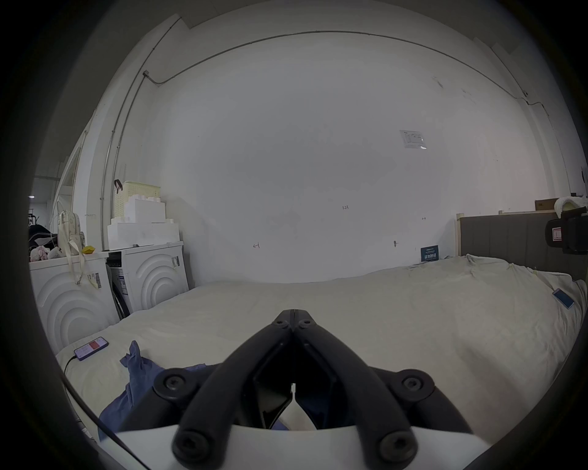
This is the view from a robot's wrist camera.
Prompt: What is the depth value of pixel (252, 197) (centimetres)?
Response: 120.8 centimetres

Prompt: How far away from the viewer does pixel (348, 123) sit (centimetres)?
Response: 109.6 centimetres

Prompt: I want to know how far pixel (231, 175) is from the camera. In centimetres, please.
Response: 122.3 centimetres

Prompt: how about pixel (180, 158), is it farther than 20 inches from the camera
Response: yep

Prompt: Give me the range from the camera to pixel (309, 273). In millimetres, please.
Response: 1170 millimetres

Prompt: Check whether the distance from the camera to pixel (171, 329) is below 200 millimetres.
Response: nope

